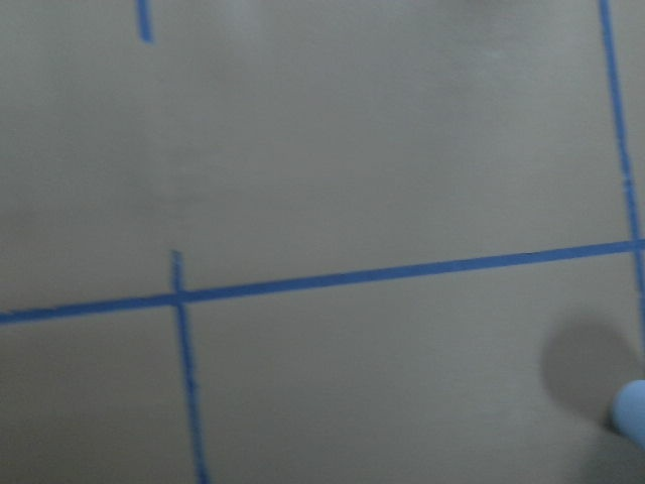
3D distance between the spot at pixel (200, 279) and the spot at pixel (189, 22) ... 21.1 cm.
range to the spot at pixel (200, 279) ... 38.3 cm.
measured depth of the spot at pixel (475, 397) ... 40.2 cm.
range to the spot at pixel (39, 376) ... 37.1 cm.
